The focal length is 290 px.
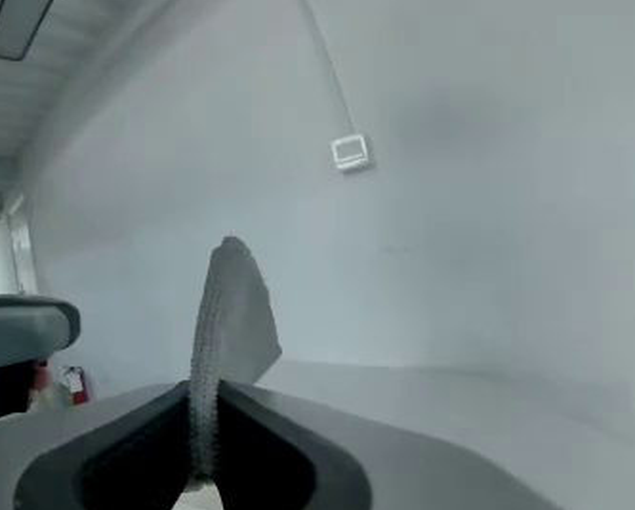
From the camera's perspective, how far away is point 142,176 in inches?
42.63

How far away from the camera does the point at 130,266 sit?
1193 millimetres

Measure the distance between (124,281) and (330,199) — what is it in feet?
3.679

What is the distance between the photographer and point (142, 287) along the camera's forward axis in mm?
1180

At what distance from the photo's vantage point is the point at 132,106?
1.048 meters

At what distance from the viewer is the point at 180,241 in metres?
1.041

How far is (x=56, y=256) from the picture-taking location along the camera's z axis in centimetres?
156.8

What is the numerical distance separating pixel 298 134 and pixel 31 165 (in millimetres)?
2658

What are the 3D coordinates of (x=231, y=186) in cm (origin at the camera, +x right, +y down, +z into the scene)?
(-27.9, -23.3, 92.3)

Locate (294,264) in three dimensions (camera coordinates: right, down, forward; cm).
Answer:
(-6.7, 2.9, 87.9)

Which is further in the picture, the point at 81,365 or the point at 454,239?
the point at 81,365

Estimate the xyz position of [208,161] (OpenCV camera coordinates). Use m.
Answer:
(-0.373, -0.339, 0.942)

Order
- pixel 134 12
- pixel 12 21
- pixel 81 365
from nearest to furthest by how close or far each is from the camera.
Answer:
1. pixel 12 21
2. pixel 134 12
3. pixel 81 365

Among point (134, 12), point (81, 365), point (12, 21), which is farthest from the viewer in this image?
point (81, 365)

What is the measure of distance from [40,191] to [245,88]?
2.147 meters

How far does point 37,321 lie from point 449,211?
0.783 meters

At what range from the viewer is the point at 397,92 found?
713 mm

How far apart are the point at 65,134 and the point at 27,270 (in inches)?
70.56

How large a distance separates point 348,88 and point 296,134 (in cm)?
19.4

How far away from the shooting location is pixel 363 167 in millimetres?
775

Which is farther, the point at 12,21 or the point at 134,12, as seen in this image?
the point at 134,12

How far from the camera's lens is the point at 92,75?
1150mm
